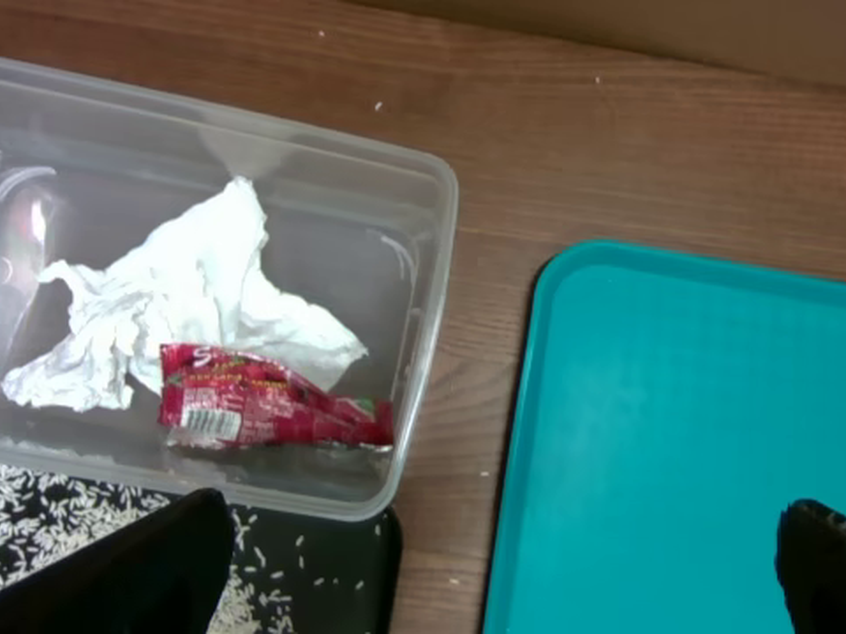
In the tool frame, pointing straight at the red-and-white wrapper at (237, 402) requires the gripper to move down.
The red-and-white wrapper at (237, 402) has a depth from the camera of 32.7 cm.
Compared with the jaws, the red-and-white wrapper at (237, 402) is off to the left.
